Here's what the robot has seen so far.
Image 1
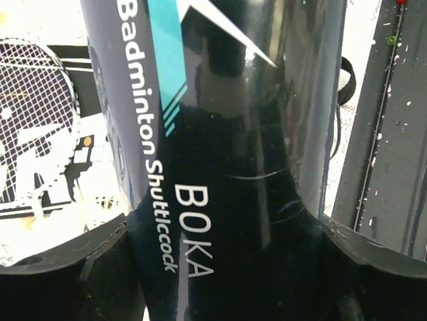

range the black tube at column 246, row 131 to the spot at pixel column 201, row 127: 10 mm
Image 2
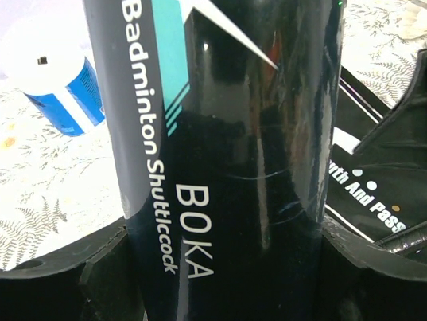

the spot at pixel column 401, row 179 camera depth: 372 mm
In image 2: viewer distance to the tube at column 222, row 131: 65 mm
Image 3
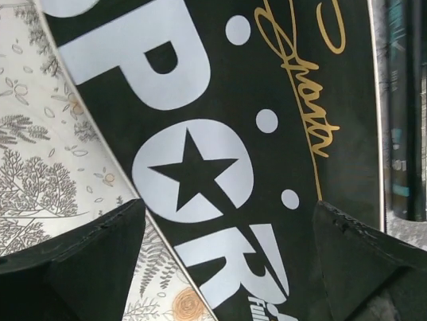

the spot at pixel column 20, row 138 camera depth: 245 mm
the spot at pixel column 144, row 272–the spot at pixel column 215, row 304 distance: 78 mm
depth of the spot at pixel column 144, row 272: 299 mm
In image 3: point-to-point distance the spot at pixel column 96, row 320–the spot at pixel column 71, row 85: 203 mm
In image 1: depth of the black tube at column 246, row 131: 67 mm
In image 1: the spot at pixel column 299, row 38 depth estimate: 63 mm
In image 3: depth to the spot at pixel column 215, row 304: 309 mm
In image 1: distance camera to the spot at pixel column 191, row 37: 61 mm
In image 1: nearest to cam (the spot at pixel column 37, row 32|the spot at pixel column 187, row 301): the spot at pixel column 187, row 301
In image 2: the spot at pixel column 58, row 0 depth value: 599 mm
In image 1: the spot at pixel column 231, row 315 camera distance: 84 mm
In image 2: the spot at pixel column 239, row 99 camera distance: 63 mm
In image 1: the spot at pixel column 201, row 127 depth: 67 mm
